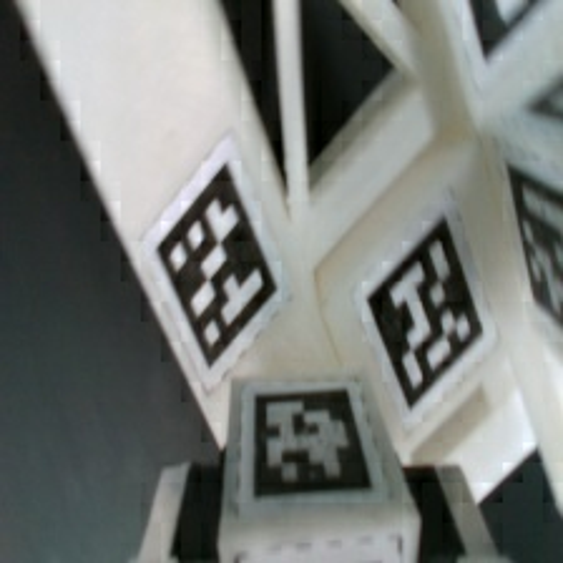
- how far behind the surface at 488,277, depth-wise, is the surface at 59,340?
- 4.3 inches
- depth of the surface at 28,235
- 7.6 inches
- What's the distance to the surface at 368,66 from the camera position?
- 7.0 inches
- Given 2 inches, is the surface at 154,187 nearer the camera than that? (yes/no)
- No
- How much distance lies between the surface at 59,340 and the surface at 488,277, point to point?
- 7.8 inches
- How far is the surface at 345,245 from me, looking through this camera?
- 3.9 inches
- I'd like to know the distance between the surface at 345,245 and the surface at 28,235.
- 6.6 inches
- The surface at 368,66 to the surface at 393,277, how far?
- 4.0 inches
